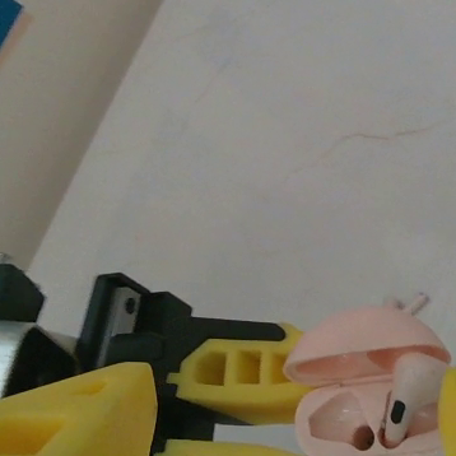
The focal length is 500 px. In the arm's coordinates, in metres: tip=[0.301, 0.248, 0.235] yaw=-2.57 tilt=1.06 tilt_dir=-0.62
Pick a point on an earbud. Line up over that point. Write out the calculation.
Earbud: pixel (418, 371)
Spot straight below the gripper: (401, 411)
Offset right in the image ≈ 0.006 m
Offset up in the image ≈ 0.011 m
Image right, in the arm's axes = (cos(yaw), sin(yaw)) = (cos(-2.57), sin(-2.57)) = (-0.841, -0.541)
Image up, in the arm's axes = (-sin(yaw), cos(yaw)) = (0.541, -0.841)
Move = offset right * image right + offset up * image up = 0.006 * (-0.841, -0.541) + 0.011 * (0.541, -0.841) = (0.001, -0.012) m
Target = tip + move = (0.301, 0.248) + (0.001, -0.012) = (0.302, 0.236) m
Length of the move = sqrt(0.001^2 + (-0.012)^2) = 0.012 m
Lined up before the move (within 0.02 m)? 0.012 < 0.02, so yes
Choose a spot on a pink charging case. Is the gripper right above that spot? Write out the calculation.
Pink charging case: pixel (348, 354)
Spot straight below the gripper: (401, 411)
Offset right in the image ≈ -0.011 m
Offset up in the image ≈ 0.016 m
Image right, in the arm's axes = (cos(yaw), sin(yaw)) = (cos(-2.57), sin(-2.57)) = (-0.841, -0.541)
Image up, in the arm's axes = (-sin(yaw), cos(yaw)) = (0.541, -0.841)
Move = offset right * image right + offset up * image up = -0.011 * (-0.841, -0.541) + 0.016 * (0.541, -0.841) = (0.018, -0.008) m
Target = tip + move = (0.301, 0.248) + (0.018, -0.008) = (0.319, 0.240) m
Length of the move = sqrt(0.018^2 + (-0.008)^2) = 0.01970 m
Lined up (within 0.02 m)? 0.01970 < 0.02, so yes
